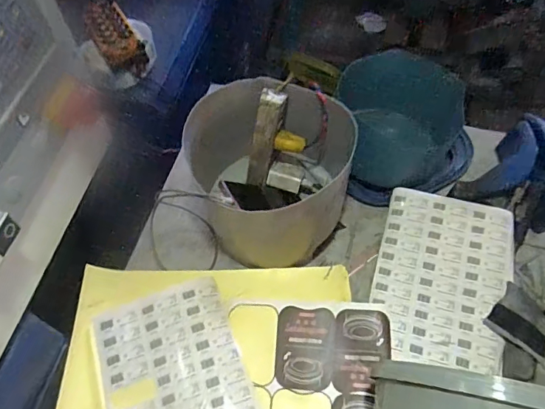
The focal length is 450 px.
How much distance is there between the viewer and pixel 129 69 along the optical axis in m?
0.852

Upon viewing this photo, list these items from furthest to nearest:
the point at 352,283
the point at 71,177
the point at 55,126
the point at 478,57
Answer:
the point at 478,57 > the point at 352,283 > the point at 71,177 > the point at 55,126

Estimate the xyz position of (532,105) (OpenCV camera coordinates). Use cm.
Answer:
(84.6, -32.1, 148.3)

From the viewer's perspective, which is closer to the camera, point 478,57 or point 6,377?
point 6,377

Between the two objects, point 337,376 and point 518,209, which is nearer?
point 337,376

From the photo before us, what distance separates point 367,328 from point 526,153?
39.2cm

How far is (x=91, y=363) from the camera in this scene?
2.009 ft

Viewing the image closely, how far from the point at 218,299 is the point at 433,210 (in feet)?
1.153

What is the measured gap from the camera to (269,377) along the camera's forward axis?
0.599 meters

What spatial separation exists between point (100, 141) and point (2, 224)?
0.220m

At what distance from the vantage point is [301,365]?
0.604m

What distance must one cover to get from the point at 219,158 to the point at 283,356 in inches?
11.20

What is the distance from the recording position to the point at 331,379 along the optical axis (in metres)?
0.588

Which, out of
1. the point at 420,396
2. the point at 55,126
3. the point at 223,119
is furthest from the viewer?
the point at 223,119

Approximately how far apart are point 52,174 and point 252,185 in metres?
0.289

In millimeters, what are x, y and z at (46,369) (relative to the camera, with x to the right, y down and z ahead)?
(-290, 212, 586)

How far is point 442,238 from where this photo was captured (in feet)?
2.237

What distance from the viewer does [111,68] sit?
0.861m

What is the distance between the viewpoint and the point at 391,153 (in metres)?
0.796

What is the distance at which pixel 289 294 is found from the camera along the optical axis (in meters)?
0.666

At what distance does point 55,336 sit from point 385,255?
1.547ft

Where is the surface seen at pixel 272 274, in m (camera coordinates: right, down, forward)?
(-0.001, 0.105, 0.687)

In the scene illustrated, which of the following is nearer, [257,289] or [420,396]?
[420,396]
